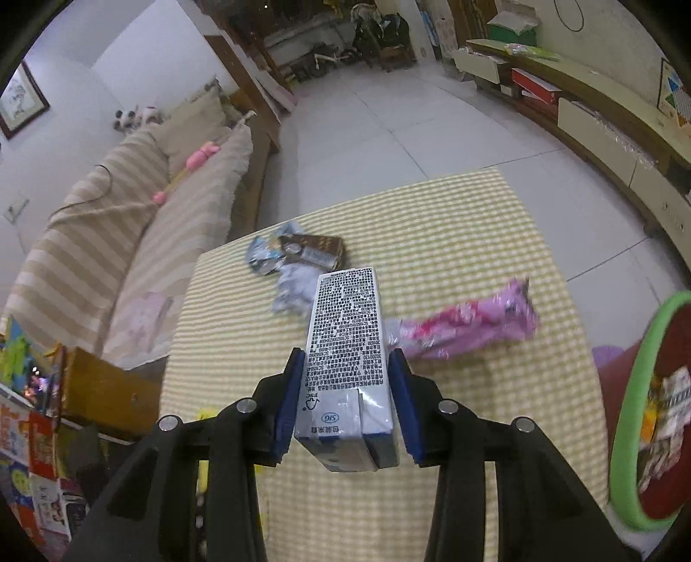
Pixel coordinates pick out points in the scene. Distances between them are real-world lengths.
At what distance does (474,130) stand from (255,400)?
1473 mm

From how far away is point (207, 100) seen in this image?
3.583 feet

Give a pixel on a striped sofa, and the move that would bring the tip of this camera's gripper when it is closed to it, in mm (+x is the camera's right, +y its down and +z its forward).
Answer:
(130, 242), offset (-969, -256, 759)

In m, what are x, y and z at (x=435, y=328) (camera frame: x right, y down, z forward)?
(0.067, 0.028, 0.190)

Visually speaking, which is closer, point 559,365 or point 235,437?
point 235,437

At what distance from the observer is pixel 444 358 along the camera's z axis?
0.210 metres

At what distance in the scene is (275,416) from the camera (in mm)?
76

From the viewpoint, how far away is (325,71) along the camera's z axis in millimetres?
2990

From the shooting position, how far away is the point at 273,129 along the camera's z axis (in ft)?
5.904

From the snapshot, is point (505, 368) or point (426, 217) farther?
point (426, 217)

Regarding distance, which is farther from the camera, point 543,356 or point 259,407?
point 543,356

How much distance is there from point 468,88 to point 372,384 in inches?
83.98

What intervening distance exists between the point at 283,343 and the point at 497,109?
1.698 m

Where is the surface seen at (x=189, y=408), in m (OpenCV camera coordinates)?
(-0.205, 0.154, 0.281)

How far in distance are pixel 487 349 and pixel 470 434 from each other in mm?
160

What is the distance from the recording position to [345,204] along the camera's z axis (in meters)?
0.361

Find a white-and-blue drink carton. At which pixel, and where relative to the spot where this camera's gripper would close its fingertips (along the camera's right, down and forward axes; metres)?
(346,333), offset (-0.001, -0.017, -0.005)

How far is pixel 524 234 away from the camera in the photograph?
0.775 feet

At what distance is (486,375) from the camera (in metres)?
0.189

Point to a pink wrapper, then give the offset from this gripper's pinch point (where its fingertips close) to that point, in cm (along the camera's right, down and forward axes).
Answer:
[467,329], offset (9.1, -0.8, 5.7)
